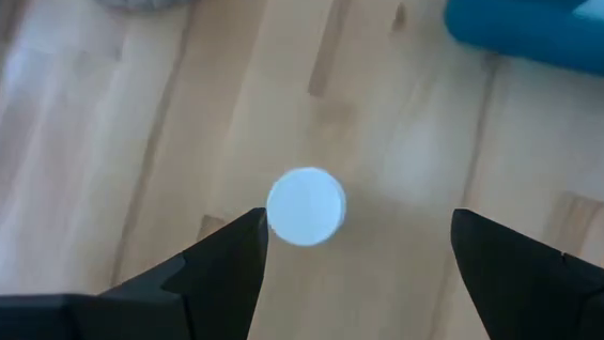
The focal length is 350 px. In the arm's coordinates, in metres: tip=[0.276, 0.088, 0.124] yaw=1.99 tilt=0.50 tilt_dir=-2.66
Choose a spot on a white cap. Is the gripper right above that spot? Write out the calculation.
White cap: pixel (305, 207)
Where the gripper would land: (352, 219)
Gap right in the picture ≈ -0.024 m
Gap up in the picture ≈ 0.006 m
Picture right, in the arm's axes = (cos(yaw), sin(yaw)) = (cos(1.99), sin(1.99)) = (-0.407, 0.913)
Picture up, in the arm's axes = (-sin(yaw), cos(yaw)) = (-0.913, -0.407)
Move = gap right · picture right + gap up · picture up = -0.024 · (-0.407, 0.913) + 0.006 · (-0.913, -0.407) = (0.004, -0.024) m
Goal = tip + move = (0.276, 0.088) + (0.004, -0.024) = (0.280, 0.064) m
Length of the move = √(0.004² + (-0.024)²) = 0.024 m
Lined up (within 0.02 m)? 0.024 ≥ 0.02, so no
